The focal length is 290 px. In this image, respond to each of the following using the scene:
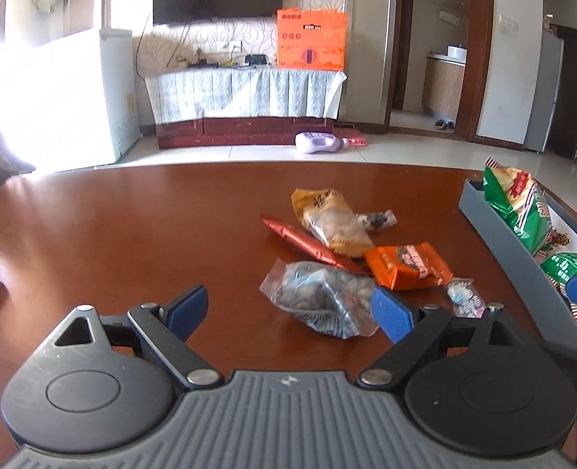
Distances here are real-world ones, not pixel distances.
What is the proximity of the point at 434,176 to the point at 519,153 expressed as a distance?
296.8cm

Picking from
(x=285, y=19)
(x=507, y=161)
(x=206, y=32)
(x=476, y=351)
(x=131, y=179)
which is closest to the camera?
(x=476, y=351)

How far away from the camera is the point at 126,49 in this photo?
150.0 cm

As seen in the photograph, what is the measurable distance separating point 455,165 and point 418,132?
0.746 metres

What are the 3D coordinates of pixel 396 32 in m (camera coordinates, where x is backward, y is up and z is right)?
(-1.753, 1.543, 0.835)

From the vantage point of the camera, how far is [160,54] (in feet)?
5.760

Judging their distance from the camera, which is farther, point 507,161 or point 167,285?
point 507,161

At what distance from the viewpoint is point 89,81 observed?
124.6 centimetres

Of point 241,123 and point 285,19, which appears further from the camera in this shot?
point 241,123

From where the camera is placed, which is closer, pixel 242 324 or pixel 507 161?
pixel 242 324

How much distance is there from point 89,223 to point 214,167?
0.211 meters

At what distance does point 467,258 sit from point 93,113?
6.246 ft

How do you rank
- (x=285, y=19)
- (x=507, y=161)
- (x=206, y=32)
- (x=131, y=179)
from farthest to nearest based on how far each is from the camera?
(x=507, y=161)
(x=206, y=32)
(x=285, y=19)
(x=131, y=179)

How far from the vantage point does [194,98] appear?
1620mm

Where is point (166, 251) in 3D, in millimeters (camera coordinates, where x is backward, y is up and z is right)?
(-274, -18, -120)

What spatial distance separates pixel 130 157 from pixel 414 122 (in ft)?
8.740

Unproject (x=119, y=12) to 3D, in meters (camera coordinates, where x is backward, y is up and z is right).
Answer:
(-1.484, 1.682, -1.322)

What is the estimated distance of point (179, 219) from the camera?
32.1 cm

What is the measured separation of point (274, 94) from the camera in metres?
1.643

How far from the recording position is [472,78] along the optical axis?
209.6 centimetres

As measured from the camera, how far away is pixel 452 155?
1.963 meters

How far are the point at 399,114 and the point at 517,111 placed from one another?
1416 millimetres

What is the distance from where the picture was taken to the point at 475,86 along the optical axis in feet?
6.850
